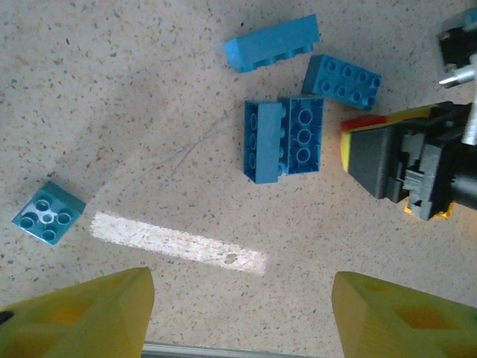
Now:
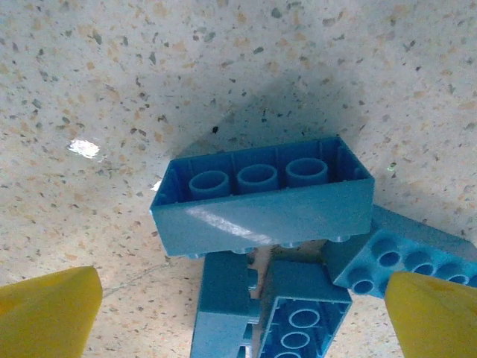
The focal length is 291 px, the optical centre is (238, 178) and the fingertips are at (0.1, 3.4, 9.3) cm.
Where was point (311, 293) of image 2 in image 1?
[305, 96]
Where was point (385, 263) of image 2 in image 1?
[331, 67]
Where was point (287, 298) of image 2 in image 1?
[295, 99]
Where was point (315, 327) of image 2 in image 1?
[311, 124]
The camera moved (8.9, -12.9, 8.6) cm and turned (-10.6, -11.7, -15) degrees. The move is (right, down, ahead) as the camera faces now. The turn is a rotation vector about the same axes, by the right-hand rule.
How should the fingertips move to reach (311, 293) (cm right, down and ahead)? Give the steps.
In image 1: (305, 96)
Lens distortion: small
Corrected for the turn = (305, 96) rotated by (10.6, 11.7, 15) degrees = (409, 57)
Shift in y = 57 - 293 = -236 px
Pixels from centre = 57 - 178 = -121 px
Depth = (focal length * move down - pixels from centre * move ahead) / shift = (291 * (-12.9) - (-121) * 8.6) / (-236) = (-3753.9 - (-1040.6)) / (-236) = -2713.3 / (-236) = 11.5 cm
Right of the camera = (x - centre x) * depth / focal length = (311 - 238) * 11.5 / 291 = 2.9 cm
Down from the camera = (y - centre y) * depth / focal length = (293 - 178) * 11.5 / 291 = 4.5 cm
From the fingertips = (right, down, depth) - fingertips = (2.9, 4.5, 11.5) - (0.1, 3.4, 9.3) = (2.8, 1.1, 2.2) cm
Is that point where the fingertips would close? no
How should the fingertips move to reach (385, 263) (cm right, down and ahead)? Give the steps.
In image 1: (331, 67)
Lens distortion: small
Corrected for the turn = (331, 67) rotated by (10.6, 11.7, 15) degrees = (455, 27)
Shift in y = 27 - 263 = -236 px
Pixels from centre = 27 - 178 = -151 px
Depth = (focal length * move down - pixels from centre * move ahead) / shift = (291 * (-12.9) - (-151) * 8.6) / (-236) = (-3753.9 - (-1298.6)) / (-236) = -2455.3 / (-236) = 10.4 cm
Right of the camera = (x - centre x) * depth / focal length = (385 - 238) * 10.4 / 291 = 5.3 cm
Down from the camera = (y - centre y) * depth / focal length = (263 - 178) * 10.4 / 291 = 3.0 cm
From the fingertips = (right, down, depth) - fingertips = (5.3, 3.0, 10.4) - (0.1, 3.4, 9.3) = (5.2, -0.4, 1.1) cm
Is that point where the fingertips would close? no
